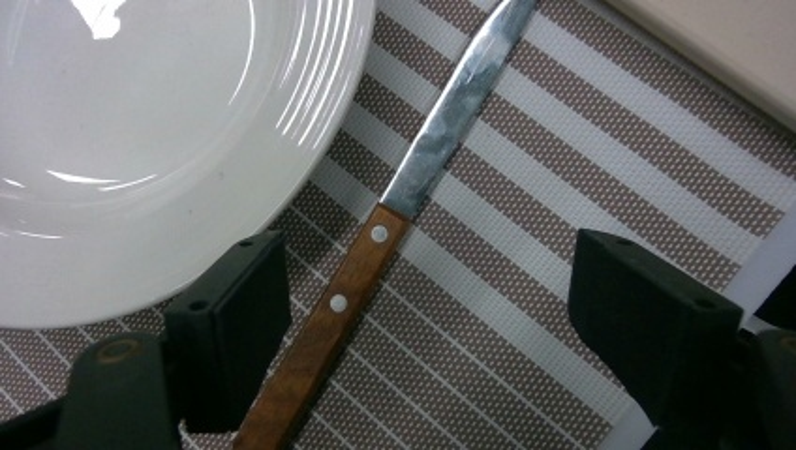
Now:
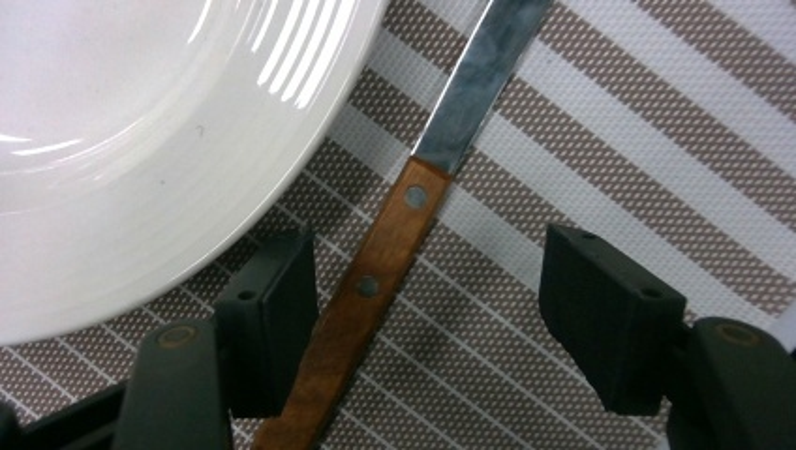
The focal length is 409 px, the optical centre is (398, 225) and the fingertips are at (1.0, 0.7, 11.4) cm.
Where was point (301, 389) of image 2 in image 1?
[279, 386]
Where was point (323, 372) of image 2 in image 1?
[299, 373]
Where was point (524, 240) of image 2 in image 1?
[469, 273]
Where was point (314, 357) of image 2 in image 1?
[292, 360]
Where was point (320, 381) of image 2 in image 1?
[295, 381]
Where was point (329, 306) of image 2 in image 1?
[308, 320]
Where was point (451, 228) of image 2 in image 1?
[410, 261]
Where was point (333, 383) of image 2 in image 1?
[306, 384]
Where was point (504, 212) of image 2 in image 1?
[453, 250]
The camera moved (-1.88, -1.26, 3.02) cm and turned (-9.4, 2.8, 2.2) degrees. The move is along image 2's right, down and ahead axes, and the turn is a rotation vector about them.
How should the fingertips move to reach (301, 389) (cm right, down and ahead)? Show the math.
Same point in image 1: (279, 386)
Lens distortion: small
Corrected for the turn = (279, 386) rotated by (9.4, -2.8, -2.2) degrees = (268, 319)
Shift in y = 319 - 389 = -70 px
Pixels from centre = 319 - 225 = 94 px
Depth = (focal length * move down - pixels from centre * move ahead) / shift = (409 * (-1.26) - 94 * 3.02) / (-70) = (-515.34 - 283.88) / (-70) = -799.22 / (-70) = 11.4 cm
Right of the camera = (x - centre x) * depth / focal length = (301 - 398) * 11.4 / 409 = -2.7 cm
Down from the camera = (y - centre y) * depth / focal length = (389 - 225) * 11.4 / 409 = 4.6 cm
From the fingertips = (right, down, depth) - fingertips = (-2.7, 4.6, 11.4) - (1.0, 0.7, 11.4) = (-3.7, 3.9, 0.0) cm
Between the fingers? no
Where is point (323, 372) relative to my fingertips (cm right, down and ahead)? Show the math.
Same point in image 1: (299, 373)
Lens distortion: small
Corrected for the turn = (299, 373) rotated by (9.4, -2.8, -2.2) degrees = (287, 306)
Shift in y = 306 - 372 = -66 px
Pixels from centre = 306 - 225 = 81 px
Depth = (focal length * move down - pixels from centre * move ahead) / shift = (409 * (-1.26) - 81 * 3.02) / (-66) = (-515.34 - 244.62) / (-66) = -759.96 / (-66) = 11.5 cm
Right of the camera = (x - centre x) * depth / focal length = (323 - 398) * 11.5 / 409 = -2.1 cm
Down from the camera = (y - centre y) * depth / focal length = (372 - 225) * 11.5 / 409 = 4.1 cm
From the fingertips = (right, down, depth) - fingertips = (-2.1, 4.1, 11.5) - (1.0, 0.7, 11.4) = (-3.1, 3.4, 0.1) cm
Between the fingers? no
